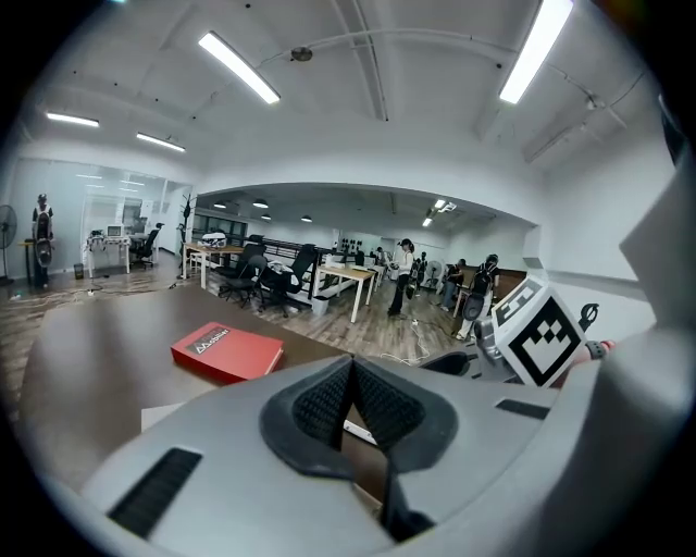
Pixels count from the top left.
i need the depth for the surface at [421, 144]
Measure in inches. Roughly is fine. It's about 75 in away.
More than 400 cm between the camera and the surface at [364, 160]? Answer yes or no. No
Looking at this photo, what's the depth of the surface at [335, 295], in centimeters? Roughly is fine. Its depth is about 359 cm.
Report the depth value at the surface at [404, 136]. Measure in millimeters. I'd estimate 1954 mm.
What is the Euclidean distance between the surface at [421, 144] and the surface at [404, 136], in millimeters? Best guess: 291 mm.
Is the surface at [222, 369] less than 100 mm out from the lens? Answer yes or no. No
